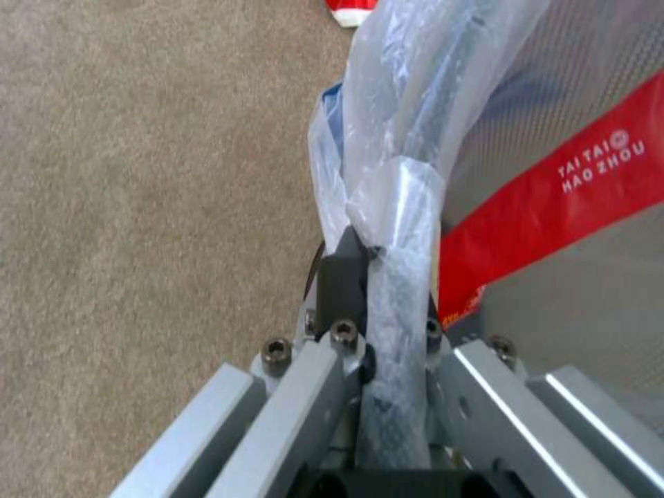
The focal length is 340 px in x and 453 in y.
Q: Assess if the spot at pixel (21, 333) is at a larger distance from the camera than the spot at pixel (306, 65). Answer yes or no.
A: No
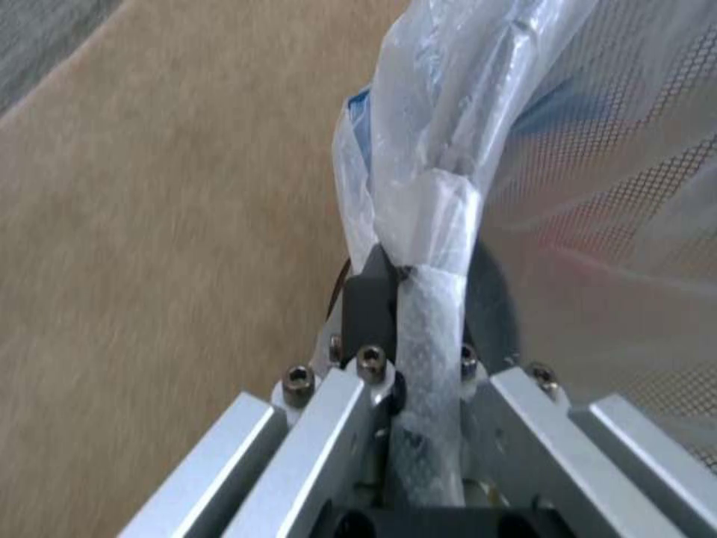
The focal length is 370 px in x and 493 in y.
Q: Assess if the spot at pixel (404, 225) is at a larger distance from the camera than the spot at pixel (41, 258). Answer yes or no.
A: No
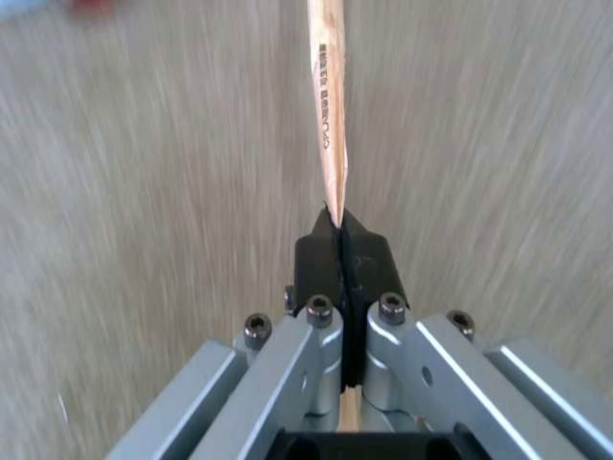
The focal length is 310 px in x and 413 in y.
Q: Assess if the spot at pixel (122, 20) is at a larger distance from the camera than the spot at pixel (334, 275). Answer yes or no.
A: Yes
